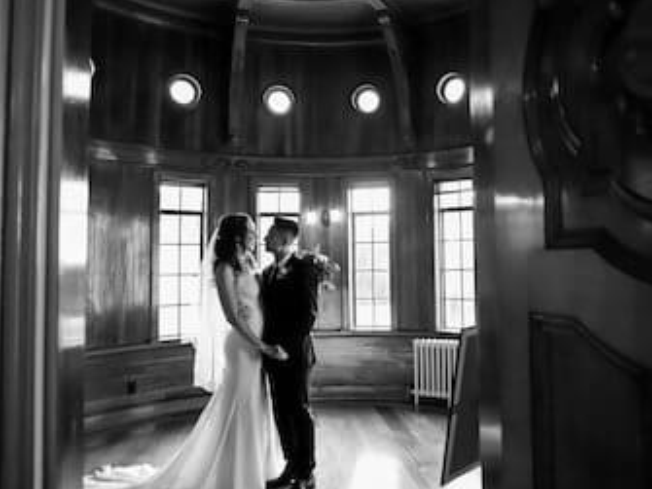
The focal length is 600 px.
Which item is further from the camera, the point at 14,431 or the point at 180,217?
the point at 180,217

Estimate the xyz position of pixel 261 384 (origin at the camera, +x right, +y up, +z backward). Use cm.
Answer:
(-39, -91, -402)

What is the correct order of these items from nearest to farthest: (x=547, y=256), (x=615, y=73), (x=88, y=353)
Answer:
(x=615, y=73) < (x=547, y=256) < (x=88, y=353)

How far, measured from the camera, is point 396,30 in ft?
20.6

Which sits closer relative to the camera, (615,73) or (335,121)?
(615,73)

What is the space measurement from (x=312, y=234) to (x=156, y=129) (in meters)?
1.94

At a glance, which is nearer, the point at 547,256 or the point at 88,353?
the point at 547,256

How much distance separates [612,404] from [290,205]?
6222mm

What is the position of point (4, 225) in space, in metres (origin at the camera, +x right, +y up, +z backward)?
(-0.55, 0.04, -1.16)

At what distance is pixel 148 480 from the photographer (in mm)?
3985

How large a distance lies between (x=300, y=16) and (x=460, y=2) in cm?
176

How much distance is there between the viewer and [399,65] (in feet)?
20.8

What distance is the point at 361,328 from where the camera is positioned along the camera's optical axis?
6798mm

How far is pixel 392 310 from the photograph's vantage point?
6667mm

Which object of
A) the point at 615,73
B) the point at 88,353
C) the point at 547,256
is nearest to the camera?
the point at 615,73

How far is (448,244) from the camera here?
6.48m

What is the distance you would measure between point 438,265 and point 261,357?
9.83ft

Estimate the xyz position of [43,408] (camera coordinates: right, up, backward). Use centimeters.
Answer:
(-50, -30, -120)

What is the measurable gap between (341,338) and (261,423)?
9.08 ft

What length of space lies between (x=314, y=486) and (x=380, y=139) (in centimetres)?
396

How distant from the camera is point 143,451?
5207 millimetres

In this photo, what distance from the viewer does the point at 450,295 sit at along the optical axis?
21.2ft

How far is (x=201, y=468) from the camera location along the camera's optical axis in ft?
12.7
